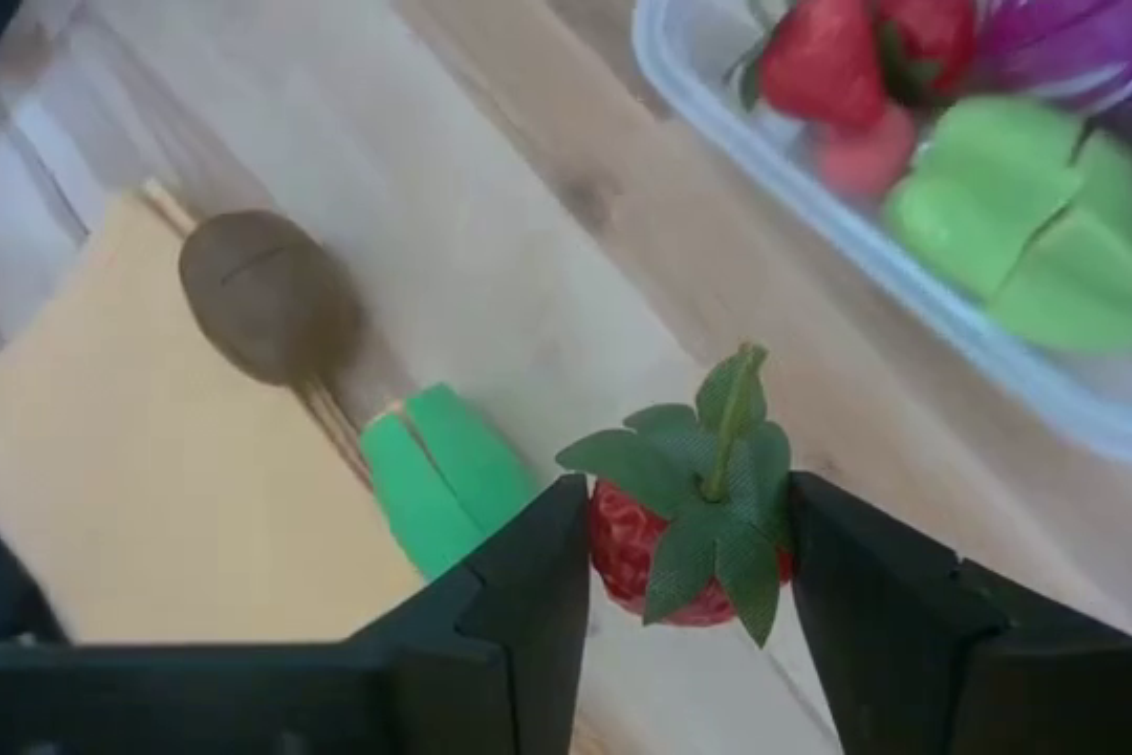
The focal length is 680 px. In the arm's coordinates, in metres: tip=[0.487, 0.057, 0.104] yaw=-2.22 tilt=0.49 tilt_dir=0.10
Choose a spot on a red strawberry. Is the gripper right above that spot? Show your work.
Red strawberry: pixel (688, 550)
Where the gripper would land: (689, 497)
Gap right in the picture ≈ 0.004 m
Gap up in the picture ≈ -0.004 m
Picture right, in the arm's axes = (cos(yaw), sin(yaw)) = (cos(-2.22), sin(-2.22)) = (-0.605, -0.797)
Picture up, in the arm's axes = (-sin(yaw), cos(yaw)) = (0.797, -0.605)
Move = gap right · picture right + gap up · picture up = 0.004 · (-0.605, -0.797) + (-0.004) · (0.797, -0.605) = (-0.006, -0.001) m
New position = tip + move = (0.487, 0.057) + (-0.006, -0.001) = (0.481, 0.056) m
Distance to move = √((-0.006)² + (-0.001)²) = 0.006 m
Lined up (within 0.02 m)? 0.006 < 0.02, so yes
